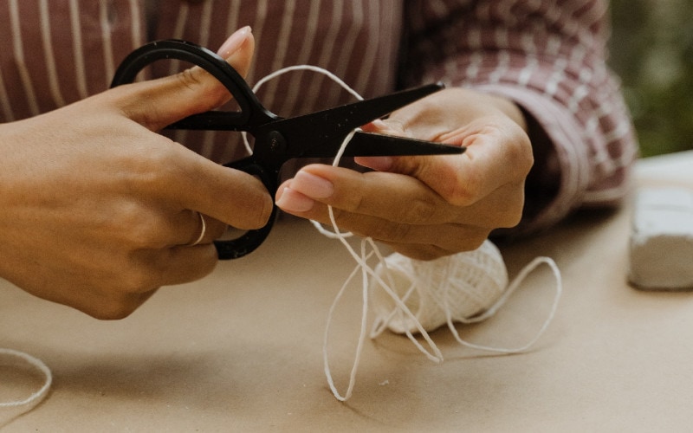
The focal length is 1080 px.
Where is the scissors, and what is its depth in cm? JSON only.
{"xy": [280, 128], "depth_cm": 48.6}
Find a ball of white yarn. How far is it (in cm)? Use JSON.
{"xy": [439, 288], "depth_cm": 54.5}
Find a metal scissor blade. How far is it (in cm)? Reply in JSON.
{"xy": [348, 116], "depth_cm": 46.3}
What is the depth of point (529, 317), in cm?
56.4
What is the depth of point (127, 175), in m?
0.470
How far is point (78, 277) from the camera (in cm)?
49.9
